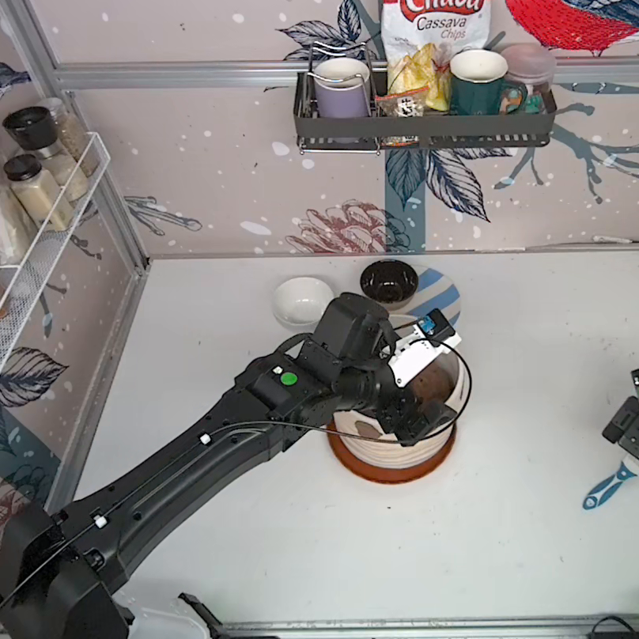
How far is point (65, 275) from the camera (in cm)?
101.6
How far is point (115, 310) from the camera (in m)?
1.205
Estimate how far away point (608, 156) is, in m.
1.147
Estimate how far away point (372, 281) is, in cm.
111.3
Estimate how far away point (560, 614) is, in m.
0.806
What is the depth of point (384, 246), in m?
1.264
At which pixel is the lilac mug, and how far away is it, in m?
(343, 86), 0.814 m
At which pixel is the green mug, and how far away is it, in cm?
(476, 84), 81.1 cm
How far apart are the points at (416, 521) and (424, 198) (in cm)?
64.7
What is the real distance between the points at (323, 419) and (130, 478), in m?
0.182
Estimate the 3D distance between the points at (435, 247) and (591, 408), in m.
0.475
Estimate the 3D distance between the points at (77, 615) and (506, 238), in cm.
105.8
